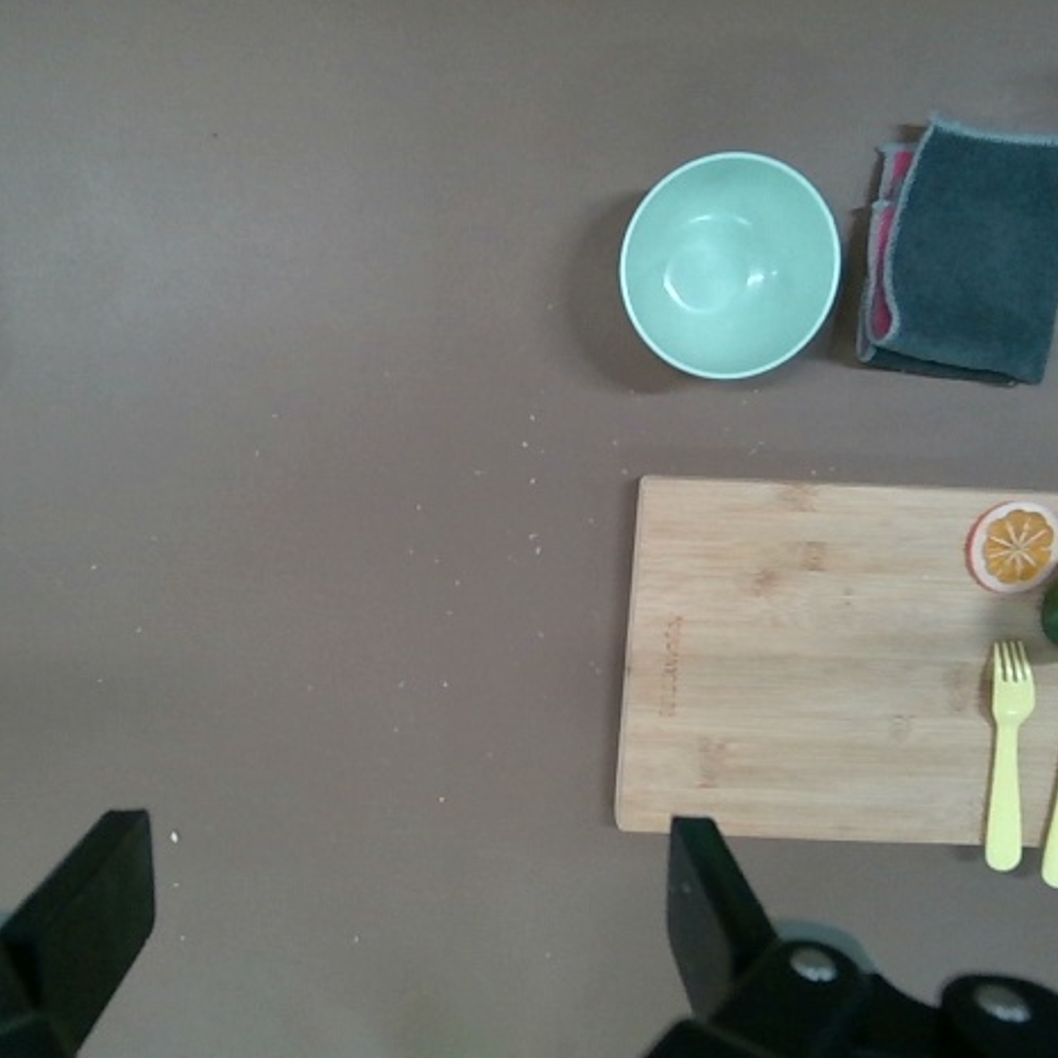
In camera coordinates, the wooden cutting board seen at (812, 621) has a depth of 55.6cm.
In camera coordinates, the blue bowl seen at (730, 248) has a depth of 51.2cm.
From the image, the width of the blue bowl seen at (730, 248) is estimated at 11.8cm.
